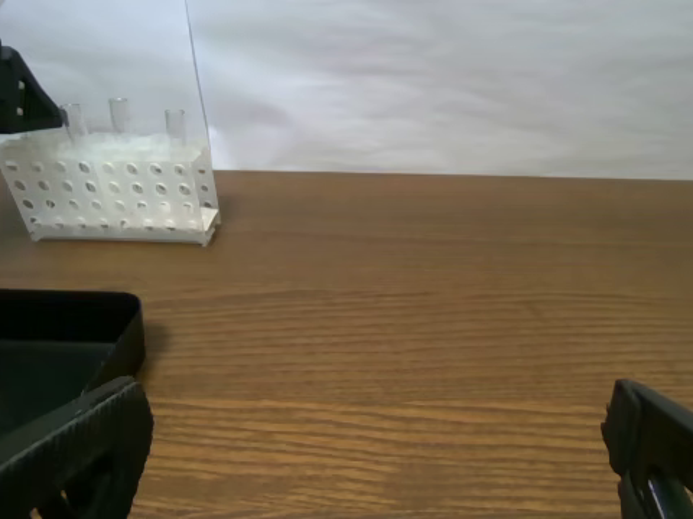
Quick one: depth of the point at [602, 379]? 316 millimeters
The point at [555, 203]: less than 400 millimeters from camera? no
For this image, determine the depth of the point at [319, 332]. 365 millimeters
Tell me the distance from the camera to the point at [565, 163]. 595 millimeters
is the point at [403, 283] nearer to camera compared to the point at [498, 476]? no
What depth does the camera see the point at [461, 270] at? 432 millimeters
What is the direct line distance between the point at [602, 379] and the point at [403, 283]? 175 millimeters
